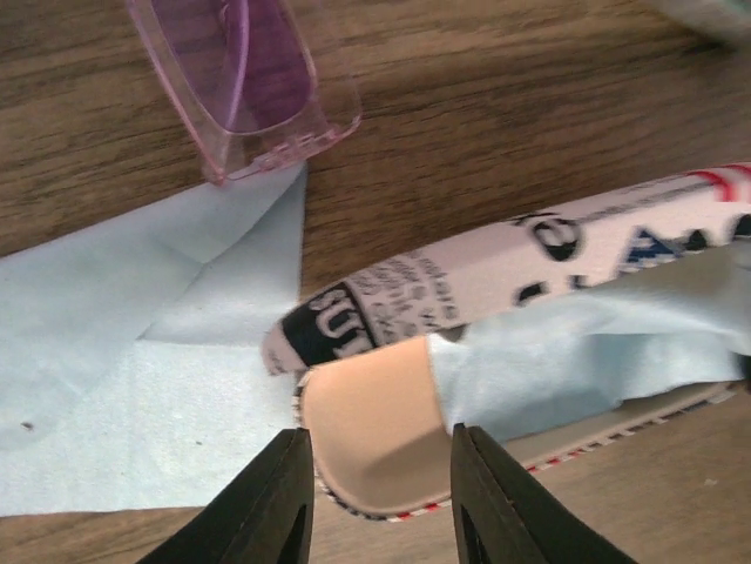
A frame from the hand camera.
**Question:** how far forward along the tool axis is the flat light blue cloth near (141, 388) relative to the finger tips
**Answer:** Estimated 5.1 centimeters.

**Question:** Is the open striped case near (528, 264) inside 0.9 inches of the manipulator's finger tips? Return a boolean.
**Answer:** False

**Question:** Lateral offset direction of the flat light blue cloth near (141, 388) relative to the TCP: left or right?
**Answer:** Left, I think.

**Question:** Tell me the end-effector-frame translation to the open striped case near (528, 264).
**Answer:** Using the gripper's own axes, the move from the fingertips to the open striped case near (528, 264) is 2.6 centimeters to the right, 4.0 centimeters up and 0.5 centimeters forward.

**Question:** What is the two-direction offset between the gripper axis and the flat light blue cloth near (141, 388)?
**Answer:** Go 8.0 centimeters to the left and 2.3 centimeters down.

